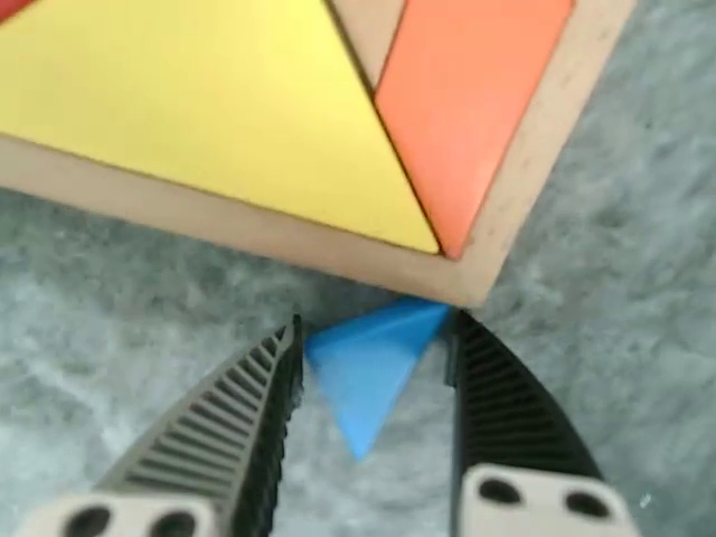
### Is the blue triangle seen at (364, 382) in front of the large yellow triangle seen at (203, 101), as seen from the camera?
Nope.

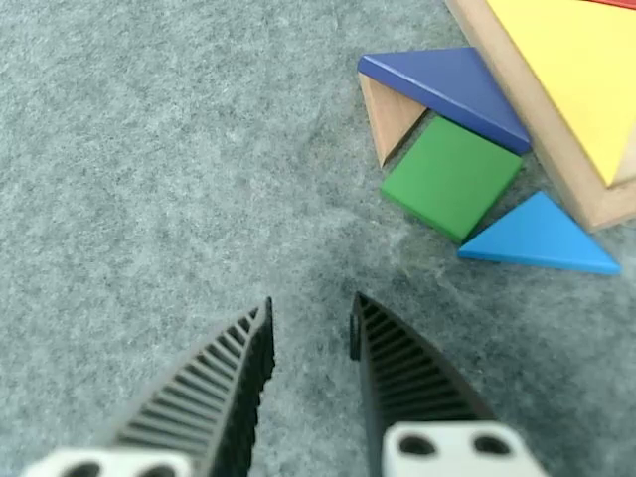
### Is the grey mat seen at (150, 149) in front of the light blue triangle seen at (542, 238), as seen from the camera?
Nope.

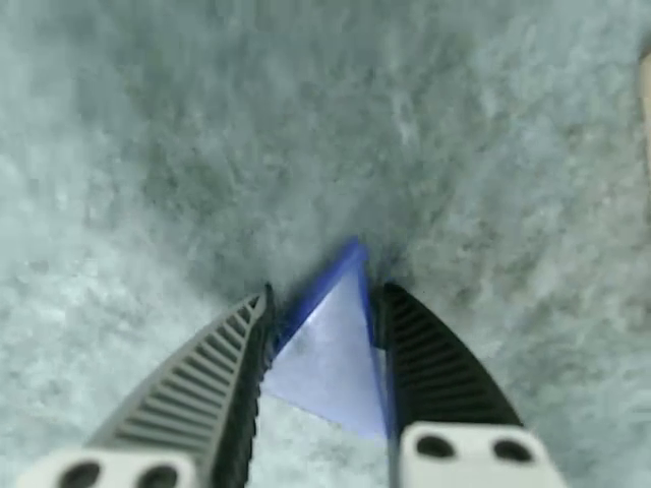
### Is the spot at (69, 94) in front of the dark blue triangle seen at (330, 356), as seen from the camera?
Yep.

